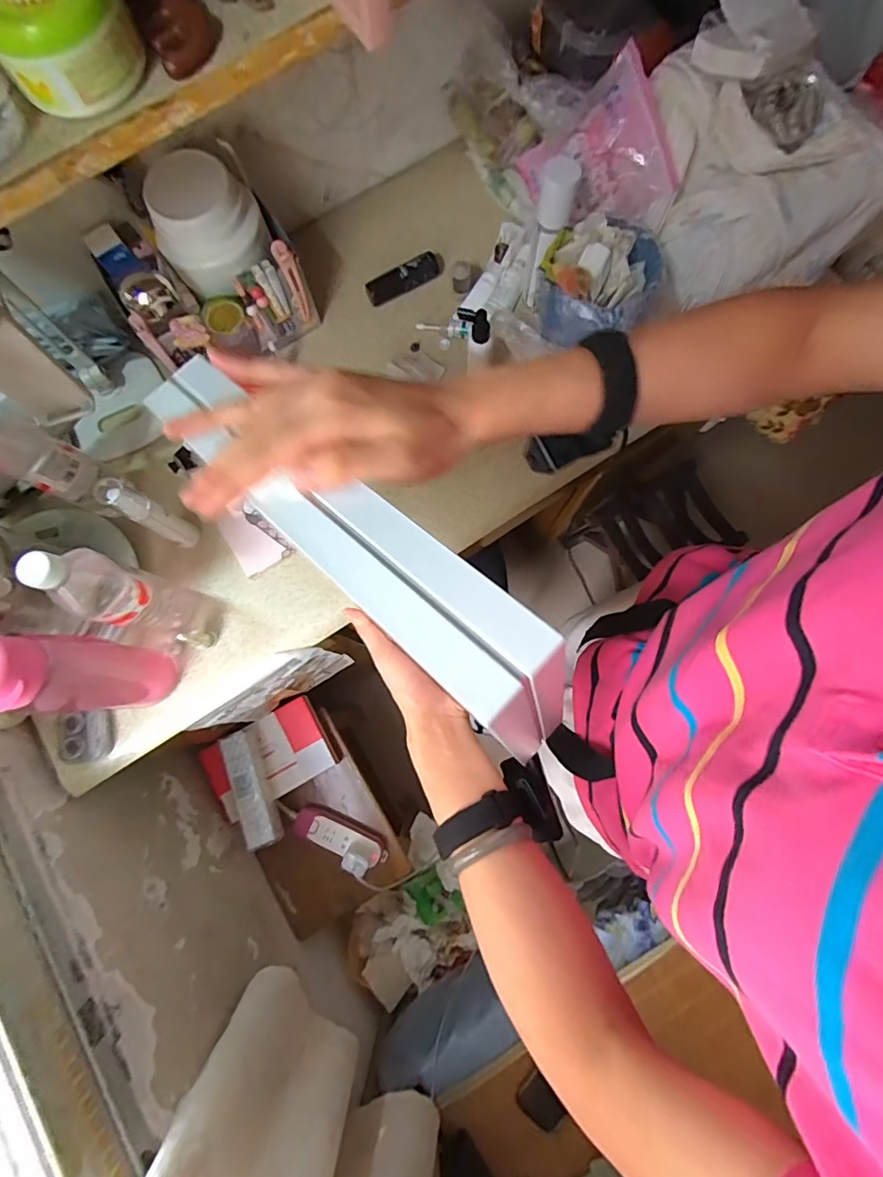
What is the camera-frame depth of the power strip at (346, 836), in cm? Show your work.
Opposite edges: (297, 813), (385, 858)
Actual span across the view ≈ 18.2 cm
Span in pixels = sqrt((385 - 297)^2 + (858 - 813)^2) = 99 px
Focal length ≈ 500 px
Distance = focal length * actual span / span in pixels = 500 * 18.2 / 99 = 91.9 cm
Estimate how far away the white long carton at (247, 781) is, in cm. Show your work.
Opposite edges: (233, 732), (266, 847)
Actual span across the view ≈ 20.6 cm
Span in pixels = sqrt((266 - 233)^2 + (847 - 732)^2) = 120 px
Distance = focal length * actual span / span in pixels = 500 * 20.6 / 120 = 85.8 cm
